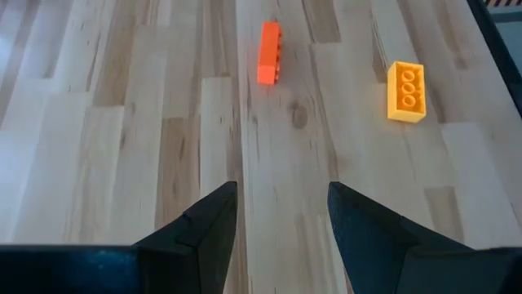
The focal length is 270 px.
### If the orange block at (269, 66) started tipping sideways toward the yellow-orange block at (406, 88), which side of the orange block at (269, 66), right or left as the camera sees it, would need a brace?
Right

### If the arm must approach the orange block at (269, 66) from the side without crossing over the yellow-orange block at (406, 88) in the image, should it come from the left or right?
Left

